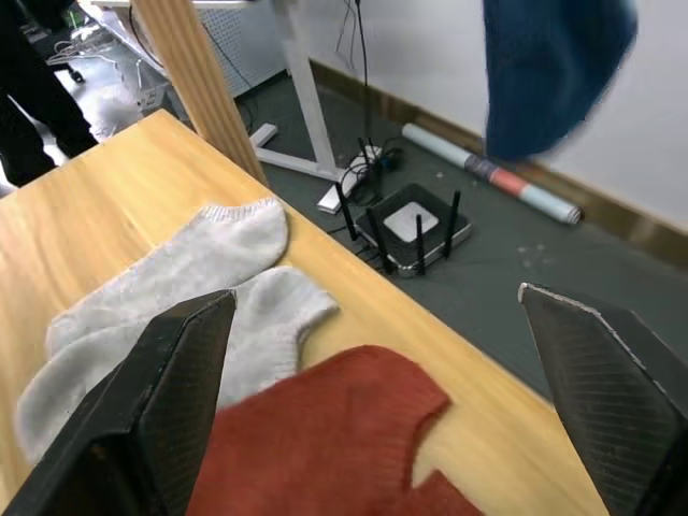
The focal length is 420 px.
Q1. For the log: distance between the surface at (389,384) and the surface at (160,229)?
[1] 19.8 inches [2] 2.1 inches [3] 9.4 inches [4] 4.4 inches
A1. 3

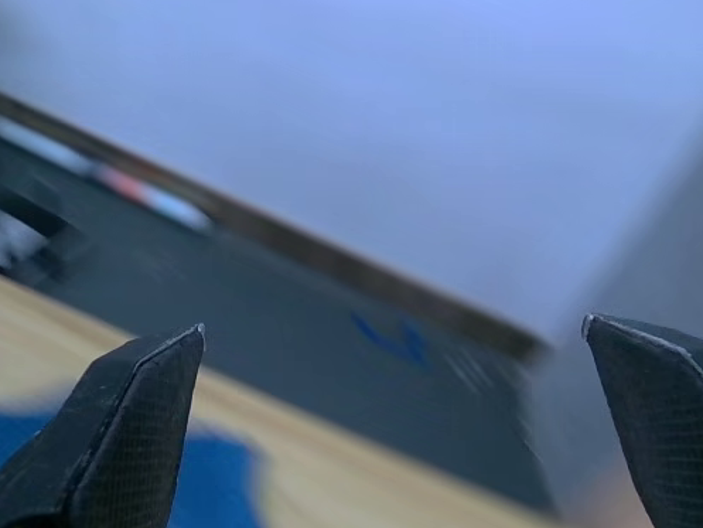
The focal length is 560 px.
Q2. For the log: distance between the surface at (664,456) and the surface at (344,463)?
[1] 14.3 inches [2] 7.5 inches [3] 27.3 inches [4] 3.9 inches
A2. 2

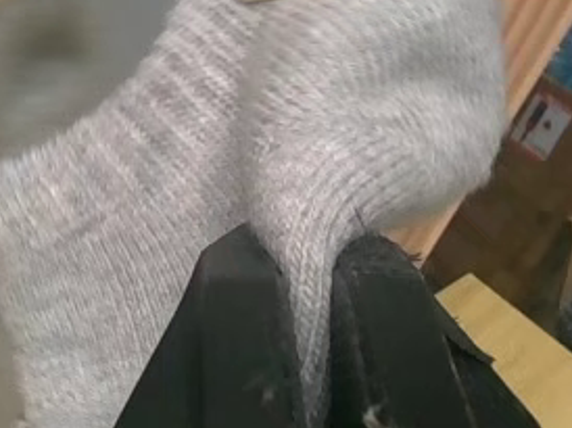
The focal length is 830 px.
Q3. For the log: distance between the surface at (67,138) and the surface at (94,120)? (Unit: inches)
A3. 0.2 inches.

